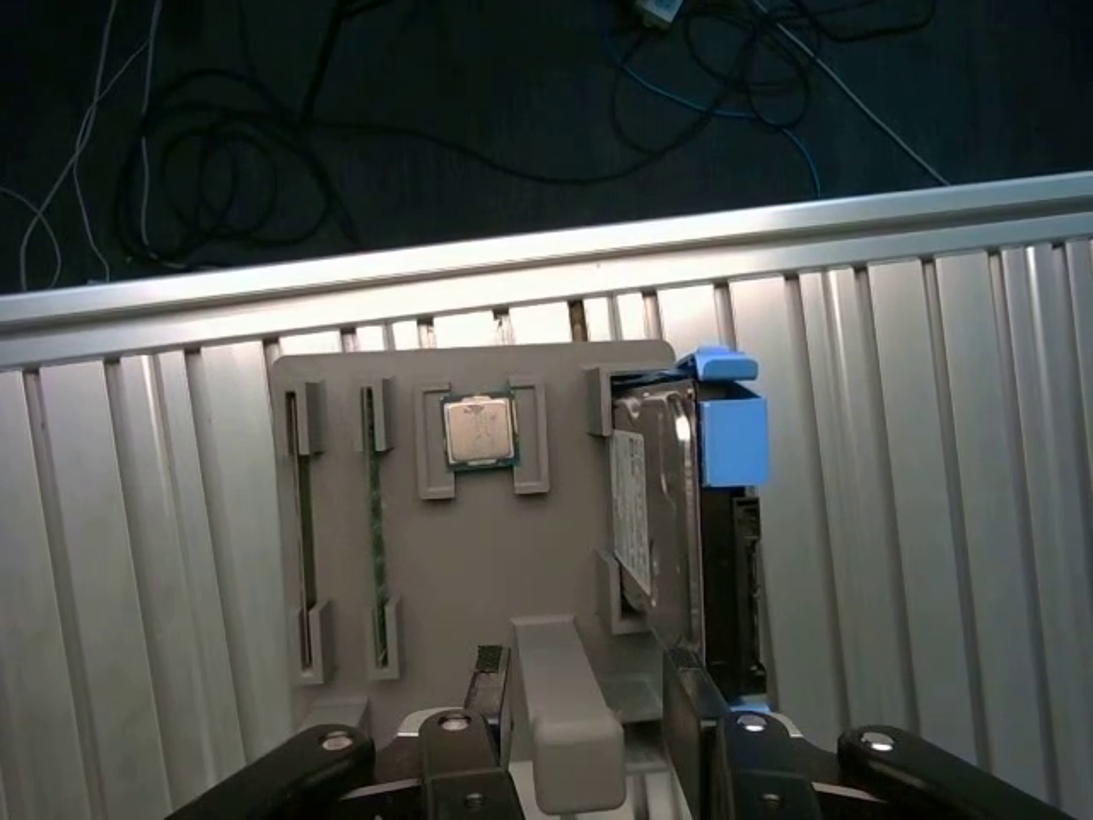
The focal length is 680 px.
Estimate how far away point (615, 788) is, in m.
0.214
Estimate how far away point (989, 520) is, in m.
0.377
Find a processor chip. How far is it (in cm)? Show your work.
Location: (480, 422)
Opposite edges: (477, 394), (483, 466)
Size in pixels = √((483 − 477)² + (466 − 394)²) = 72 px
True size ≈ 3.6 cm
Distance = focal length × true size / size in pixels = 680 × 3.6 / 72 = 34.0 cm
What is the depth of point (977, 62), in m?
1.298
